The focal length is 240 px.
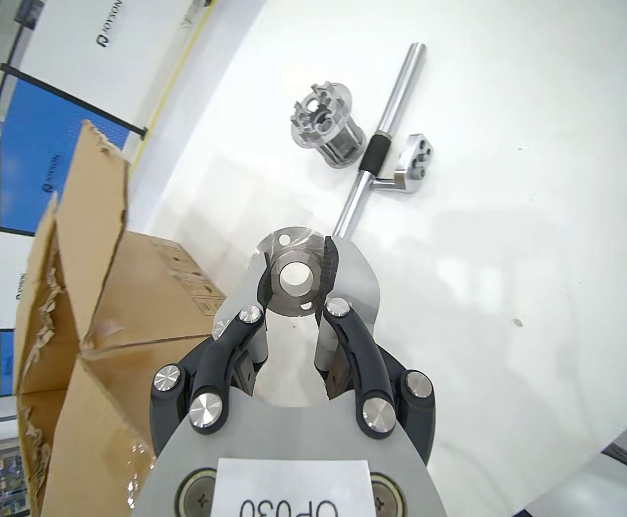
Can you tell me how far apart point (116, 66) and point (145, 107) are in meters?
0.414

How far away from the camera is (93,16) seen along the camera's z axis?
5.607 feet

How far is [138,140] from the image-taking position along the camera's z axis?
2505mm

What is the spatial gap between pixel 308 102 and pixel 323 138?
1.74 inches

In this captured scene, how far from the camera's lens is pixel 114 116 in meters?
2.224

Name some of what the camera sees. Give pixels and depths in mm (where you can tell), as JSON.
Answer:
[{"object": "flanged metal bushing", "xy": [294, 279]}, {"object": "black sleeve", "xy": [373, 152], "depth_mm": 202}, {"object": "metal rod", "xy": [387, 122]}, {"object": "slotted metal cylinder", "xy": [327, 128], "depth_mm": 192}, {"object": "small drilled bracket block", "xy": [413, 161]}]

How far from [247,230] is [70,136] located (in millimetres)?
2924

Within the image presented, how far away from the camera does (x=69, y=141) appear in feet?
6.876

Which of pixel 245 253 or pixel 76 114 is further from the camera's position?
pixel 76 114

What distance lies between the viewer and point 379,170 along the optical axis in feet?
0.675

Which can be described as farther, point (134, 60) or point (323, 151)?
point (134, 60)

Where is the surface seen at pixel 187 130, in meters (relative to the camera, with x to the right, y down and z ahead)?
(-0.910, -0.972, 1.890)

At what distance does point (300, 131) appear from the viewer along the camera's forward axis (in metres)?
0.200

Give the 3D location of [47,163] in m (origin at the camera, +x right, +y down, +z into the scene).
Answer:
(-2.370, -0.816, 2.071)

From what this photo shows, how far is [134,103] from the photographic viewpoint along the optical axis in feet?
7.475

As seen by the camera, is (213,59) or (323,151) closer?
(323,151)

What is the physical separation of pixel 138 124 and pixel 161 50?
0.763 meters

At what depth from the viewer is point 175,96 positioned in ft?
7.061
